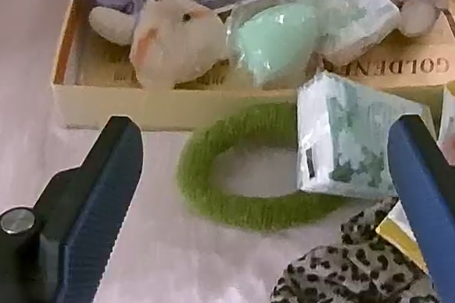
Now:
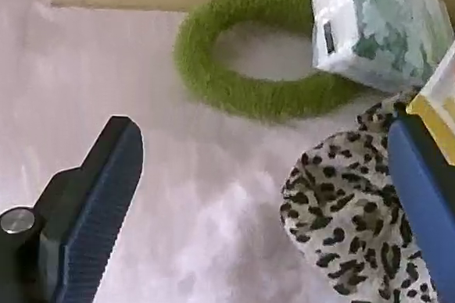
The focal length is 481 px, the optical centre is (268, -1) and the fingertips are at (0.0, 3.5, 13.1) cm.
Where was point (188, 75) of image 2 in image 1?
[188, 193]
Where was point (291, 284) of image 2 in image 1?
out of view
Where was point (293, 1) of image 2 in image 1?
[280, 124]
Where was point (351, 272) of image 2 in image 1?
out of view
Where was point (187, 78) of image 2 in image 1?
[188, 195]
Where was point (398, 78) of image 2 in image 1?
[376, 192]
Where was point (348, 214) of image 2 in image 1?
out of view
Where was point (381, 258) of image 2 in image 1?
out of view
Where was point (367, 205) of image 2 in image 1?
out of view
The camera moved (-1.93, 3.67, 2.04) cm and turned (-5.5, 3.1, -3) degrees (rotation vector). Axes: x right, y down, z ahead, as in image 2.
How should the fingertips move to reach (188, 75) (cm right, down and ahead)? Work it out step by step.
In image 1: (188, 193)
Lens distortion: too large to triangulate
Depth by eye ≈ 18.6 cm
Right of the camera = (x − centre x) × depth / focal length = (188 − 268) × 18.6 / 481 = -3.1 cm
Down from the camera = (y − centre y) × depth / focal length = (75 − (-1)) × 18.6 / 481 = 2.9 cm
Offset = (right, down, depth) − fingertips = (-3.1, 2.9, 18.6) − (0.0, 3.5, 13.1) = (-3.1, -0.6, 5.5) cm
Between the fingers? no
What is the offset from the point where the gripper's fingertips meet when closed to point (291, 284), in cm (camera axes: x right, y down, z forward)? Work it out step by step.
In image 1: out of view, so can't triangulate
Depth by eye ≈ 14.1 cm
Right of the camera ≈ 0.8 cm
Down from the camera ≈ 9.6 cm
Offset = (right, down, depth) − fingertips = (0.8, 9.6, 14.1) − (0.0, 3.5, 13.1) = (0.8, 6.1, 1.0) cm
Between the fingers? no
